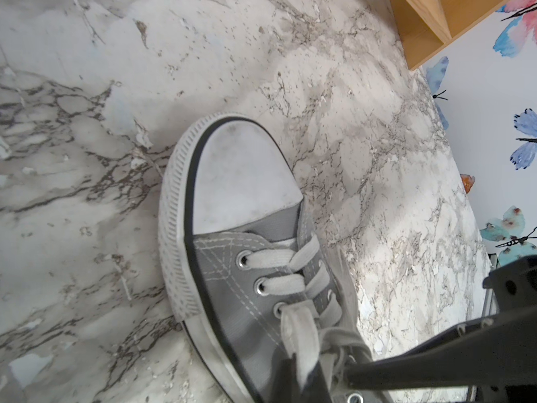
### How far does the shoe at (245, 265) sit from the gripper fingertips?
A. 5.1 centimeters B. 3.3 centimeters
A

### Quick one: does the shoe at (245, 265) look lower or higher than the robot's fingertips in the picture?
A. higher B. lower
A

